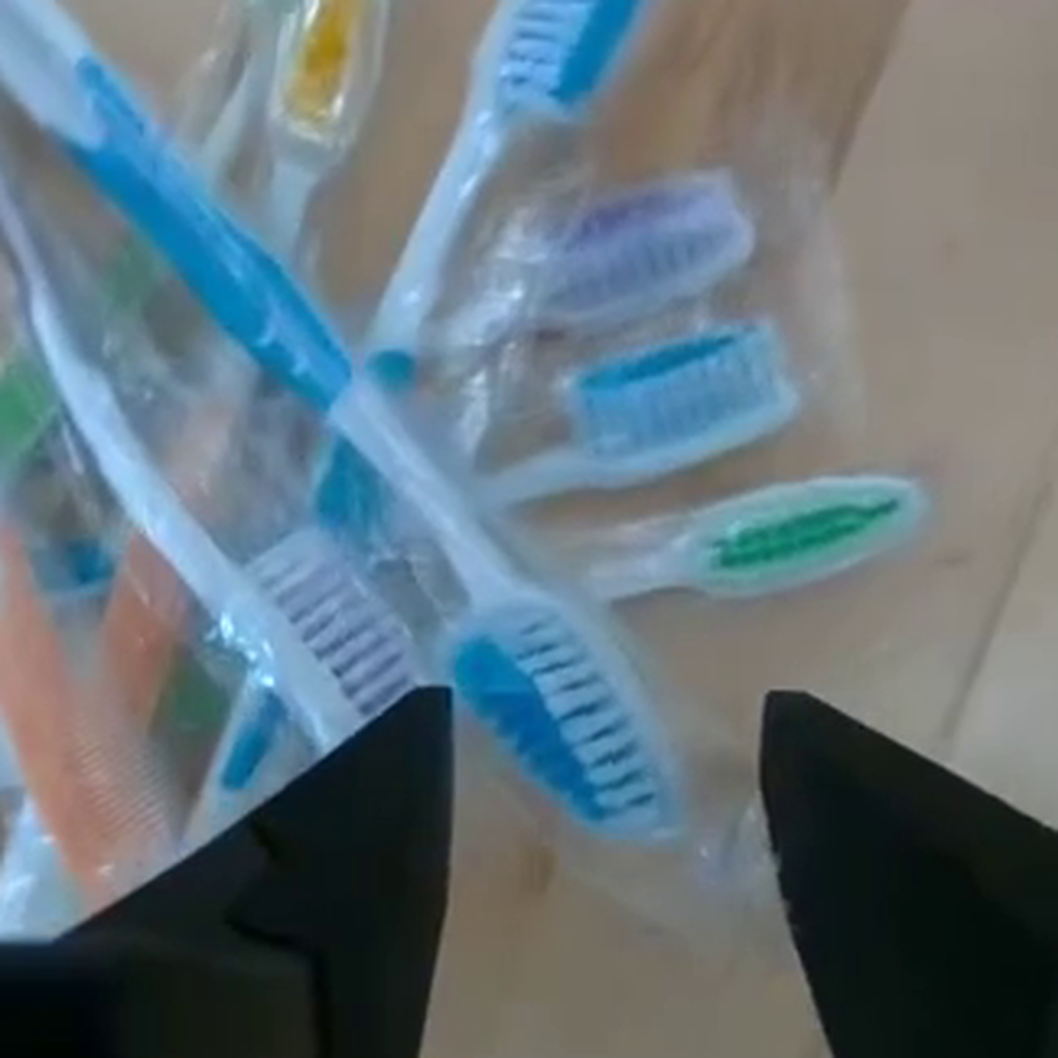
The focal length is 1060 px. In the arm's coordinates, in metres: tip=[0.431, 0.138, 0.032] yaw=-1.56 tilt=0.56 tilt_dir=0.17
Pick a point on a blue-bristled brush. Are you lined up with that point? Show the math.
Blue-bristled brush: pixel (542, 717)
Where the gripper would land: (613, 735)
Offset right in the picture: about -0.009 m
Offset up in the picture: about 0.002 m
Picture right, in the arm's axes = (cos(yaw), sin(yaw)) = (cos(-1.56), sin(-1.56)) = (0.011, -1.000)
Picture up, in the arm's axes = (-sin(yaw), cos(yaw)) = (1.000, 0.011)
Move = offset right * picture right + offset up * picture up = -0.009 * (0.011, -1.000) + 0.002 * (1.000, 0.011) = (0.002, 0.009) m
Goal = tip + move = (0.431, 0.138) + (0.002, 0.009) = (0.433, 0.147) m
Length of the move = sqrt(0.002^2 + 0.009^2) = 0.009 m
Lined up (within 0.02 m)? 0.009 < 0.02, so yes
